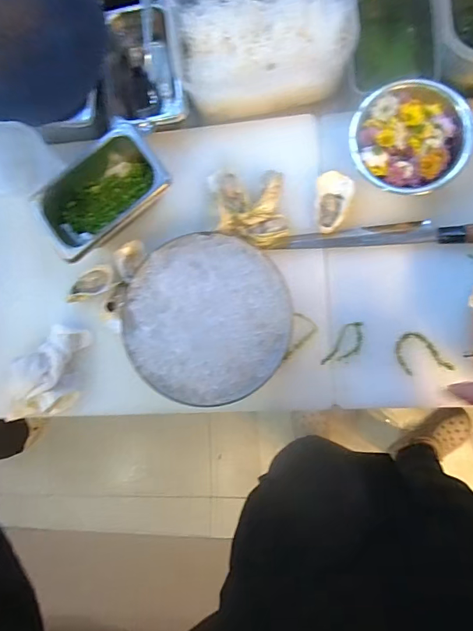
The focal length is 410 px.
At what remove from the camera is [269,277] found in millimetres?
516

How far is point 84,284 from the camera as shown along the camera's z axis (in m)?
0.582

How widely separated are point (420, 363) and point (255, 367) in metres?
0.213

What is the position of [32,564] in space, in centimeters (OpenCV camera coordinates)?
(-53.5, 65.1, 108.2)

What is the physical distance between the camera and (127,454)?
1471mm

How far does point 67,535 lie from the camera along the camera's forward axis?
45.23 inches

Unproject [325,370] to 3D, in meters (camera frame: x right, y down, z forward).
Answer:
(0.116, 0.071, 0.539)

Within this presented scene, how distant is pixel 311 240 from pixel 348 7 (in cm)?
28.1

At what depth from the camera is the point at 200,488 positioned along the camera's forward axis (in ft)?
4.661

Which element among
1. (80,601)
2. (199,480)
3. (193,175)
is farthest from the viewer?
(199,480)

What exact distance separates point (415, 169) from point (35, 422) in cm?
144.2

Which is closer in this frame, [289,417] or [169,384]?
[169,384]

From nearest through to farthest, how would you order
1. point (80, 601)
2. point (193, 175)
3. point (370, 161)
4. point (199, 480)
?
point (370, 161) → point (193, 175) → point (80, 601) → point (199, 480)

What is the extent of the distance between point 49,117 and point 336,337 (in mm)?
516

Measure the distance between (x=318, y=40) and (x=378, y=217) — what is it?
0.234m

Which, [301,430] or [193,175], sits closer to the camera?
[193,175]

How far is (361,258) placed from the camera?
55.6cm

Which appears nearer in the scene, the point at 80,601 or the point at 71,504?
the point at 80,601

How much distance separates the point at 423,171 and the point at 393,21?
0.239 m

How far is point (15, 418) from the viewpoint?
579 mm

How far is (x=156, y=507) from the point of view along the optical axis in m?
1.435

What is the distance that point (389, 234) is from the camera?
21.40 inches

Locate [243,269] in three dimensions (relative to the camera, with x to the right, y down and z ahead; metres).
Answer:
(0.008, -0.058, 0.517)
